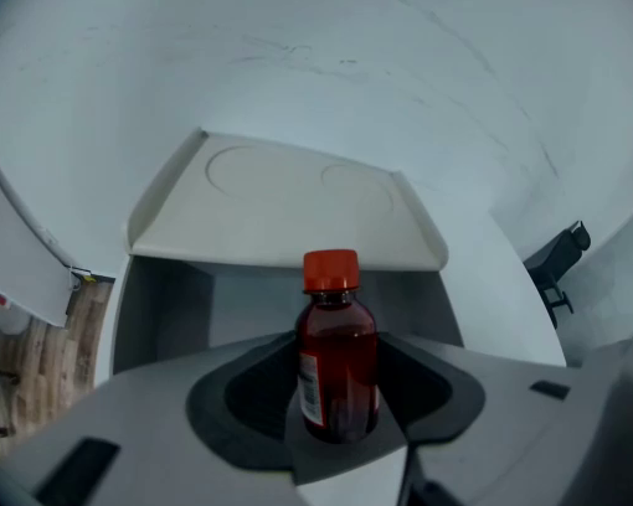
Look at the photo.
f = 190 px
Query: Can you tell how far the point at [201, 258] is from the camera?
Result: Around 8.8 centimeters.
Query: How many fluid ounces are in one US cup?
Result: 8 fluid ounces
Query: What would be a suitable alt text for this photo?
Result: A gripper holds a dark red bottle with a red cap in front of an open, pale container on a white surface.
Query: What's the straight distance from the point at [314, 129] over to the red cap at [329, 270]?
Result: Around 28.4 centimeters.
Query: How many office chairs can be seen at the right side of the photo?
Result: One
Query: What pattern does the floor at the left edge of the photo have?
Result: It has a brown wood-grain plank pattern.
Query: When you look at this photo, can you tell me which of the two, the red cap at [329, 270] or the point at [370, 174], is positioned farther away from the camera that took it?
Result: The point at [370, 174].
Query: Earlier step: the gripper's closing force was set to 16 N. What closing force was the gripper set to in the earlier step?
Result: 16 N
